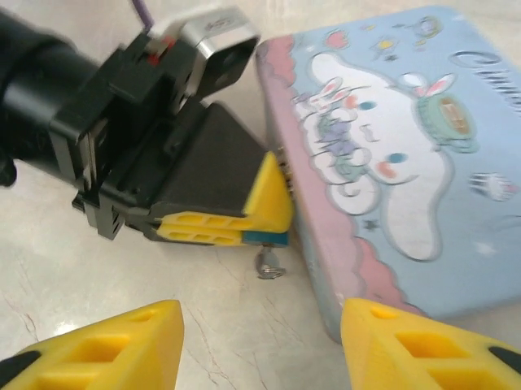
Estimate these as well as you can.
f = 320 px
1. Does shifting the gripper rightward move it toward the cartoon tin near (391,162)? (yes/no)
yes
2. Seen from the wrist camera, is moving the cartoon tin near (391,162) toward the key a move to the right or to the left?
left
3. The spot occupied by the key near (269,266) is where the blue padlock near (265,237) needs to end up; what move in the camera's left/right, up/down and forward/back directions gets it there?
right by 0.3 centimeters; down by 2.3 centimeters; forward by 3.7 centimeters
